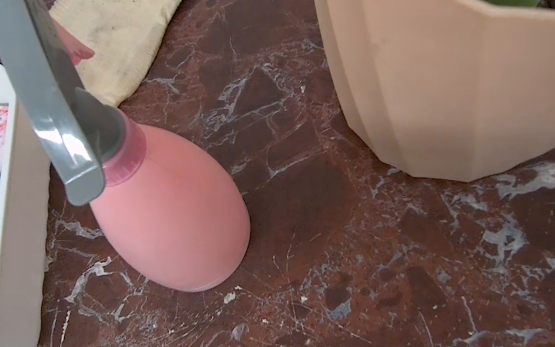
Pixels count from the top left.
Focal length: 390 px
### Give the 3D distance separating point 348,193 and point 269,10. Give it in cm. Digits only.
18.3

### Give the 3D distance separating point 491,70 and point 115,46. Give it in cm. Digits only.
32.9

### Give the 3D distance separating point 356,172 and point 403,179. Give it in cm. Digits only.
3.4

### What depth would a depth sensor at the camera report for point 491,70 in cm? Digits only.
14.2

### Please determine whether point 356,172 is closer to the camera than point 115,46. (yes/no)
yes

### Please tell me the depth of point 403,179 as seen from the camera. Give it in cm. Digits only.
29.6

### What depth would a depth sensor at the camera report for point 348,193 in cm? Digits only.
29.8

